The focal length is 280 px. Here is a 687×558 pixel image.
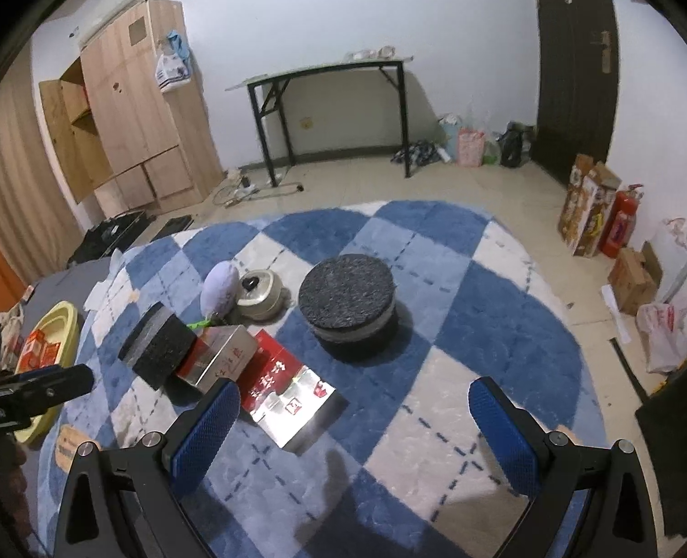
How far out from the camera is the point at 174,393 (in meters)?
0.203

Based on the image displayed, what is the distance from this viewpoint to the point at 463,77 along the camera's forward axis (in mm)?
1285

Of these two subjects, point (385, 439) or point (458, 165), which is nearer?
point (385, 439)

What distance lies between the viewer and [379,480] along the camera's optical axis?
5.75 inches

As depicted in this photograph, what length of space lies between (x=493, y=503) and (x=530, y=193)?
155.6cm

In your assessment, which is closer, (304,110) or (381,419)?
(381,419)

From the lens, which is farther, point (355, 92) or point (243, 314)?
point (355, 92)

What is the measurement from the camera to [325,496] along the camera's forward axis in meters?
0.144

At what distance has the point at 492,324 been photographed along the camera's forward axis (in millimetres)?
204

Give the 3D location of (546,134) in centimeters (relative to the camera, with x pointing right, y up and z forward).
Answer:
(128.3, 95.7, 126.5)

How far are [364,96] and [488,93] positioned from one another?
800 millimetres

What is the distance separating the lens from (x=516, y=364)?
0.176 metres

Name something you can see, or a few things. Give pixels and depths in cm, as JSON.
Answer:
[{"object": "rug", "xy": [486, 306], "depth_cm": 21.7}]

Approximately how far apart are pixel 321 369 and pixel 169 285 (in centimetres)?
23.8

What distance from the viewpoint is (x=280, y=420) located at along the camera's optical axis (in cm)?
16.7

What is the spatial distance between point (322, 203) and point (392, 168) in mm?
526

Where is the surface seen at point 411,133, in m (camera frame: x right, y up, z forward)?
(0.433, 0.963, 1.620)

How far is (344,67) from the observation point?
1074 mm
